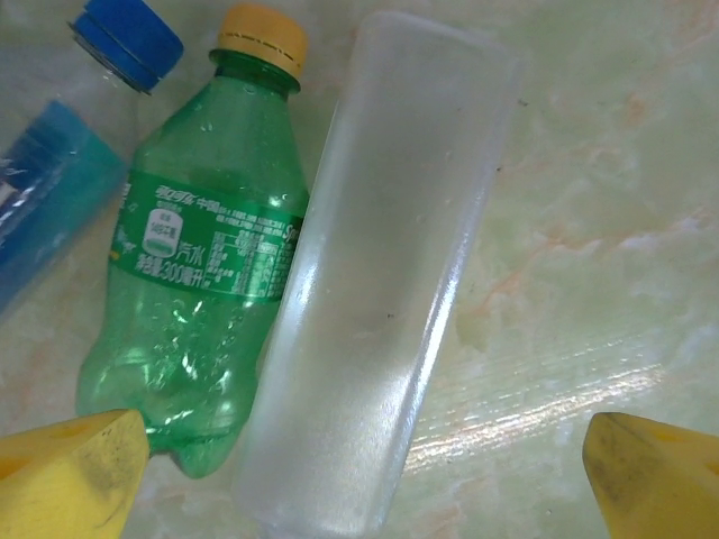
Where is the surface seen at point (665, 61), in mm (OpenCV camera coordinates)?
(132, -90, 189)

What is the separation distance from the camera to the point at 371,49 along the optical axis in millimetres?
133

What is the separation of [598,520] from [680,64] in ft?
0.686

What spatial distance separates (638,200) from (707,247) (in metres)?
0.039

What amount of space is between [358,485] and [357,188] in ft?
0.317

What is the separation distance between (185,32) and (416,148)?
0.393ft

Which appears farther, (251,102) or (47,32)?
(47,32)

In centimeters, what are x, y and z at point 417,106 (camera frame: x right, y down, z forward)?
(1.8, -5.0, 13.5)

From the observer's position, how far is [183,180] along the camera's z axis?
13.1 centimetres

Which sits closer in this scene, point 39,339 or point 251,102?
point 251,102

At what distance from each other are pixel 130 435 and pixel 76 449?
0.016 metres

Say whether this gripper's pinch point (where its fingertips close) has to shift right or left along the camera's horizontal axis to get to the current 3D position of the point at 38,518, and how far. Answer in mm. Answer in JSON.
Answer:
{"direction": "left", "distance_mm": 49}

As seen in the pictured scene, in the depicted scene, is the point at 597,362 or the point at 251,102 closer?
the point at 251,102

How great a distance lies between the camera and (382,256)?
0.453ft

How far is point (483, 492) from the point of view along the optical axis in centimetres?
20.4

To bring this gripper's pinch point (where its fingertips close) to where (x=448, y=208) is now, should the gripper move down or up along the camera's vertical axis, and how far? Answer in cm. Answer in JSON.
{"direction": "up", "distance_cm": 4.9}

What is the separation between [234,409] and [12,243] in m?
0.092

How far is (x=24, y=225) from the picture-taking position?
14.4 centimetres

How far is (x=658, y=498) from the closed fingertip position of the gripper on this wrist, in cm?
5.4

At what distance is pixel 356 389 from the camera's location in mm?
141

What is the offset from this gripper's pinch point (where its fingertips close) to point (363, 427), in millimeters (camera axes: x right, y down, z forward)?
(0, 21, 47)

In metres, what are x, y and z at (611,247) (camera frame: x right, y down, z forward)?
(0.112, -0.010, 0.195)

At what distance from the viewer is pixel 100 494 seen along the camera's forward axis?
80 mm

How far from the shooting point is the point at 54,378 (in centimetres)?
19.4

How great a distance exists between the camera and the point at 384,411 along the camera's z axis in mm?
142
